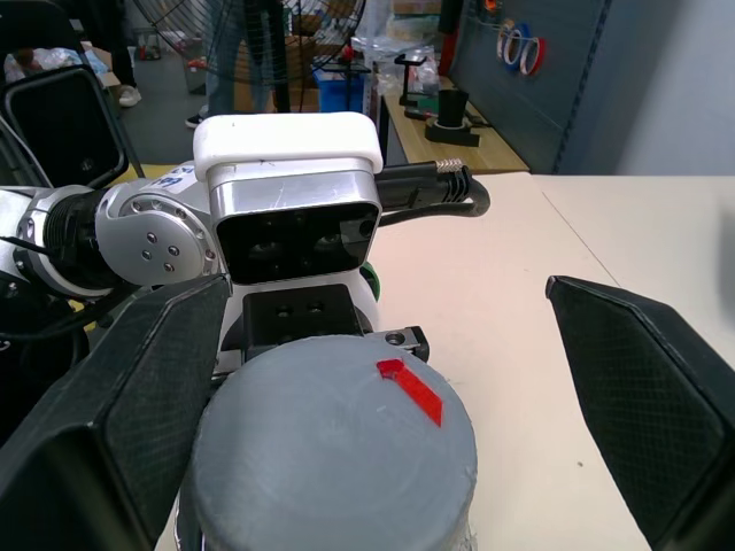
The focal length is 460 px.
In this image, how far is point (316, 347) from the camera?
3.70 inches

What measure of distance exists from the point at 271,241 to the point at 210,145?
29mm

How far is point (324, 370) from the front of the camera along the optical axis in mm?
89

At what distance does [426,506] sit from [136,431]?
0.143 feet

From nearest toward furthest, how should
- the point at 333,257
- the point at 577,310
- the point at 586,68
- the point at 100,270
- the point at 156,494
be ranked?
the point at 156,494 < the point at 577,310 < the point at 333,257 < the point at 100,270 < the point at 586,68

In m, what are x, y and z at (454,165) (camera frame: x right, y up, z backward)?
(0.031, 0.037, -0.157)

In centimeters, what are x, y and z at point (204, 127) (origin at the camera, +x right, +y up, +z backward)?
(-4.1, 3.8, -11.7)

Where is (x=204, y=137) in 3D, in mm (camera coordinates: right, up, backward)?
(-40, 35, -116)

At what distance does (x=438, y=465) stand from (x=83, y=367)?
55mm

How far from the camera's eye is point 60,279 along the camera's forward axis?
0.264m

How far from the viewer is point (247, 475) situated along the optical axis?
73 millimetres

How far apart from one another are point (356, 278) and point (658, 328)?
0.340 feet

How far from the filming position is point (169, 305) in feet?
0.233

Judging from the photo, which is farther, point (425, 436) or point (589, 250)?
point (589, 250)

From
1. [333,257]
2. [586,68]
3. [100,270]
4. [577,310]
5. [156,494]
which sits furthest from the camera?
[586,68]

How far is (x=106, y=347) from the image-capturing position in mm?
63

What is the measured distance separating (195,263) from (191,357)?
161 millimetres

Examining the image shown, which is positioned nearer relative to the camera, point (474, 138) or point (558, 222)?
point (558, 222)

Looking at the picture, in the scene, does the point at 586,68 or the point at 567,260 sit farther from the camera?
the point at 586,68

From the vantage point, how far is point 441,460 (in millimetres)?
76

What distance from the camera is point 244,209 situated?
11.2cm

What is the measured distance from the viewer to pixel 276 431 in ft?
0.260
